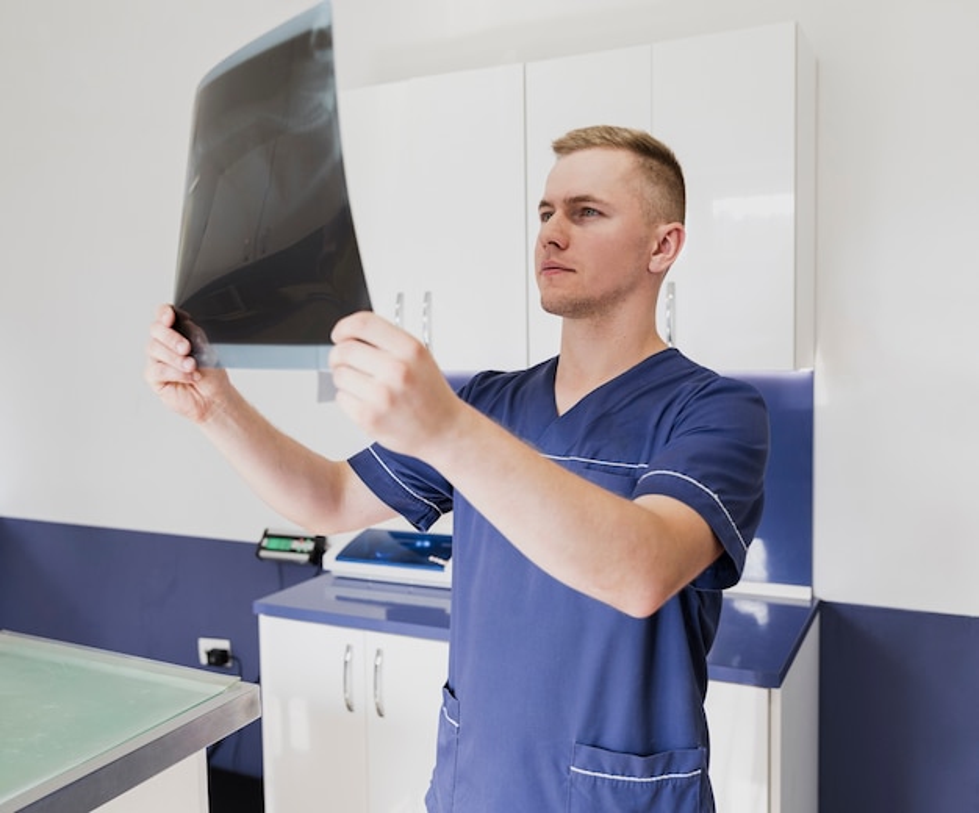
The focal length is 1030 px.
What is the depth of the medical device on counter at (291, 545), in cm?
295.9
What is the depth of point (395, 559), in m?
2.646
